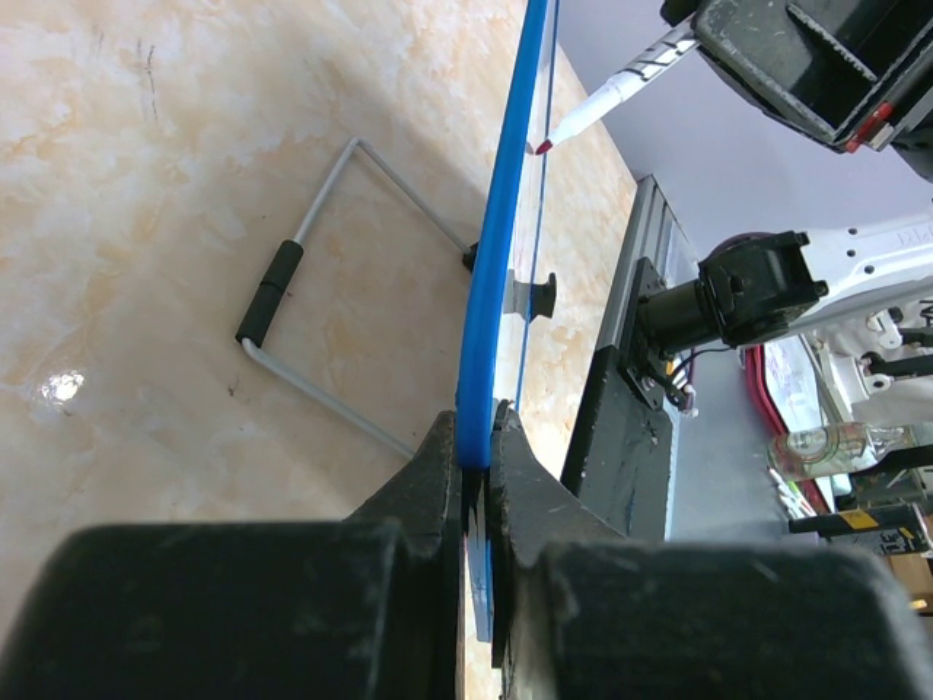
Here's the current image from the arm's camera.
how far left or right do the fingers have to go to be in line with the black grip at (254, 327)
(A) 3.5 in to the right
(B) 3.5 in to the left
(B)
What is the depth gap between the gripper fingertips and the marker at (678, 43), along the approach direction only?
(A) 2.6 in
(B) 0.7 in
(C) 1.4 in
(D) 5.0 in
(D)
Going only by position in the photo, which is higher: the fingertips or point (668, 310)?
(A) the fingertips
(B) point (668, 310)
(B)
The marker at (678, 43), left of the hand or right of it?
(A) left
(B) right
(B)
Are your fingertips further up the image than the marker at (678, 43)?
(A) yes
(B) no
(B)
